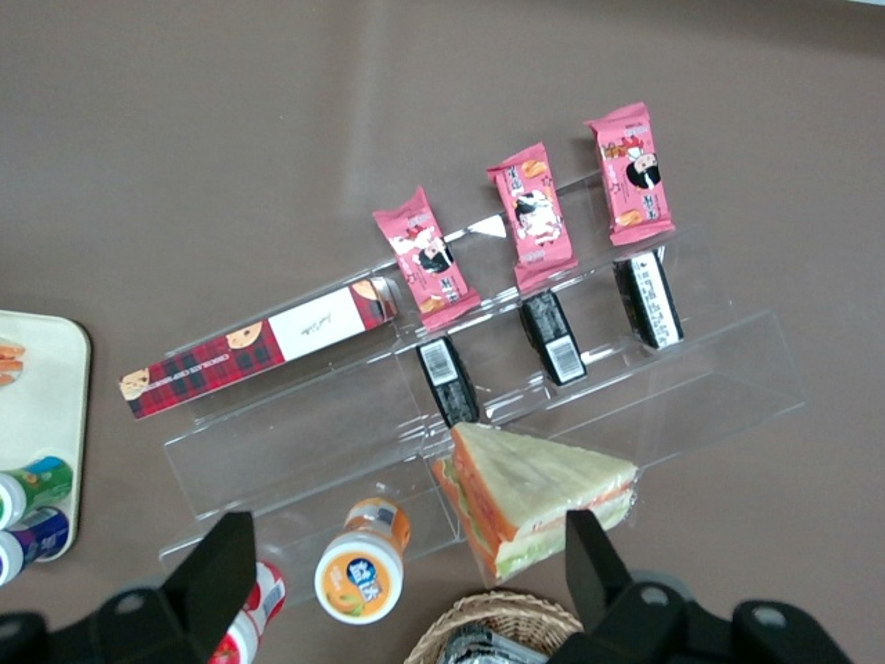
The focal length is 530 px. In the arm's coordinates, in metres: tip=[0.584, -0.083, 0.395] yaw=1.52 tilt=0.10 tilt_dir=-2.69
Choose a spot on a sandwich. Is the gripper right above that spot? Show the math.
Sandwich: at (512, 484)
Where the gripper would land: (454, 386)
Error right in the picture ≈ 0.039 m
Error up in the picture ≈ -0.050 m
Picture right, in the arm's axes = (cos(yaw), sin(yaw)) = (cos(1.52), sin(1.52)) = (0.051, 0.999)
Picture up, in the arm's axes = (-sin(yaw), cos(yaw)) = (-0.999, 0.051)
Move = error right · picture right + error up · picture up = 0.039 · (0.051, 0.999) + (-0.050) · (-0.999, 0.051) = (0.052, 0.036) m
Target = tip + move = (0.584, -0.083) + (0.052, 0.036) = (0.636, -0.047) m
Length of the move = √(0.052² + 0.036²) = 0.063 m
Lined up (within 0.02 m)? 0.063 ≥ 0.02, so no
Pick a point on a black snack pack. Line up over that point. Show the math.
Black snack pack: at (542, 317)
Where the gripper would land: (454, 386)
Error right in the picture ≈ 0.068 m
Error up in the picture ≈ 0.054 m
Picture right, in the arm's axes = (cos(yaw), sin(yaw)) = (cos(1.52), sin(1.52)) = (0.051, 0.999)
Picture up, in the arm's axes = (-sin(yaw), cos(yaw)) = (-0.999, 0.051)
Move = error right · picture right + error up · picture up = 0.068 · (0.051, 0.999) + 0.054 · (-0.999, 0.051) = (-0.050, 0.071) m
Target = tip + move = (0.584, -0.083) + (-0.050, 0.071) = (0.534, -0.012) m
Length of the move = √((-0.050)² + 0.071²) = 0.087 m
Lined up before the move (within 0.02 m)? 0.087 ≥ 0.02, so no
